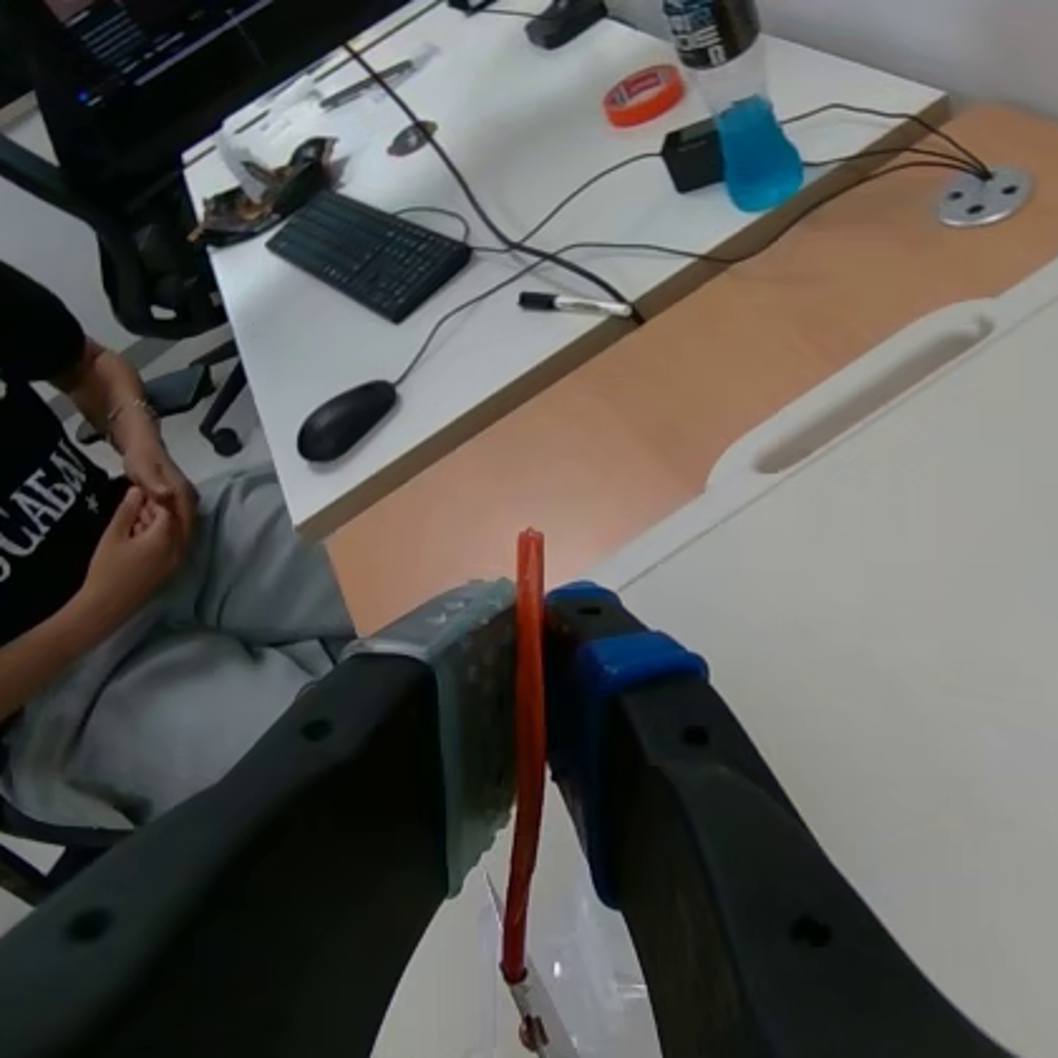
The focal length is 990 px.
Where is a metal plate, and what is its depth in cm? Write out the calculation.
Position in the image: (973, 202)
Endpoints: (939, 206), (1030, 188)
Span in the image = √((1030 − 939)² + (206 − 188)²) = 93 px
True span ≈ 6.8 cm
Depth = focal length × true span ÷ span in the image = 990 × 6.8 ÷ 93 = 72.4 cm
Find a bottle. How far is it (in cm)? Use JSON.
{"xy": [714, 36], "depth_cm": 76.1}
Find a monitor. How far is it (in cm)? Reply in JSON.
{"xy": [139, 76], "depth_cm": 105.7}
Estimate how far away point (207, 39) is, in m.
1.06
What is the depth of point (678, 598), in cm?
34.3
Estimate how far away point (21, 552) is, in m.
1.00
